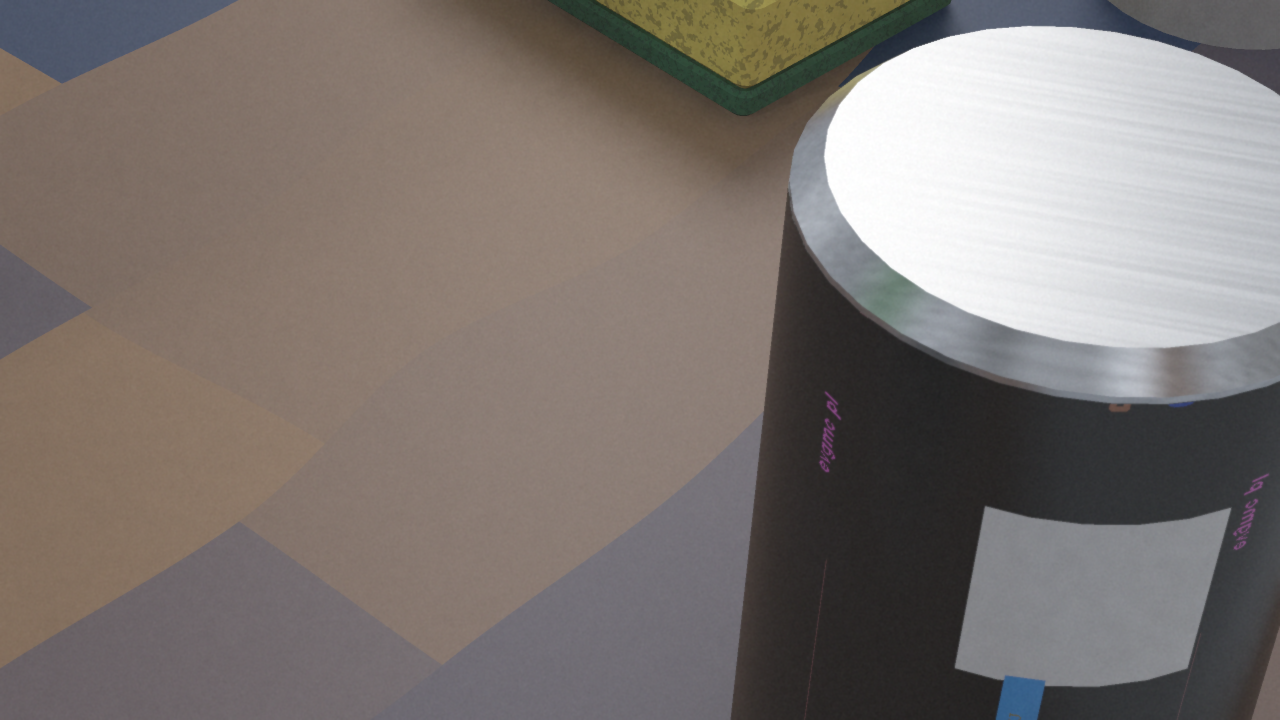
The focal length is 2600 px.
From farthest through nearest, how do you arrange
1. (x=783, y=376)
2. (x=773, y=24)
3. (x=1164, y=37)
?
(x=1164, y=37) > (x=773, y=24) > (x=783, y=376)

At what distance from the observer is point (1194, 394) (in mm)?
296

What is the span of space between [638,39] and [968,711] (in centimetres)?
22.8

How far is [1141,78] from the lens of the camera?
1.107ft

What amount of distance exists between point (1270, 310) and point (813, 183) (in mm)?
57

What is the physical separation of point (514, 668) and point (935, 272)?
4.95 inches

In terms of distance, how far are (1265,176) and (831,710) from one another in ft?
0.296

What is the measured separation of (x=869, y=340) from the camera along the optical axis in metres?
0.307

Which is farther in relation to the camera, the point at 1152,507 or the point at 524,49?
the point at 524,49

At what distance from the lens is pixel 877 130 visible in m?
0.326

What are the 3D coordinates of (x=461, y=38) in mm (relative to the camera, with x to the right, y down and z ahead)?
(-37, -66, 533)

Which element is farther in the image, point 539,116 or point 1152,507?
point 539,116

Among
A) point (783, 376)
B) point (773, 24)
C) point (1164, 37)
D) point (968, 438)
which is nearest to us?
point (968, 438)

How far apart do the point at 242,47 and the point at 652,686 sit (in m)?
0.189

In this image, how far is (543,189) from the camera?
49.5 centimetres

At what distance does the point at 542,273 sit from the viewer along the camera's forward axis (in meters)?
0.476

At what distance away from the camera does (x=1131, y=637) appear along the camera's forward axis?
12.68 inches

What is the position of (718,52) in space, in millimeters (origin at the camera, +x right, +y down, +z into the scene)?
(15, -60, 511)

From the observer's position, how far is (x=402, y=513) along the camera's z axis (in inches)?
16.80

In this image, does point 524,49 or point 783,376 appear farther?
point 524,49

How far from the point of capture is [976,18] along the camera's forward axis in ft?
1.798

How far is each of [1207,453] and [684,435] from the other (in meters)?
0.153

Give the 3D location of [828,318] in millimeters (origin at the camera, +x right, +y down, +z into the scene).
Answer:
(23, -5, 313)
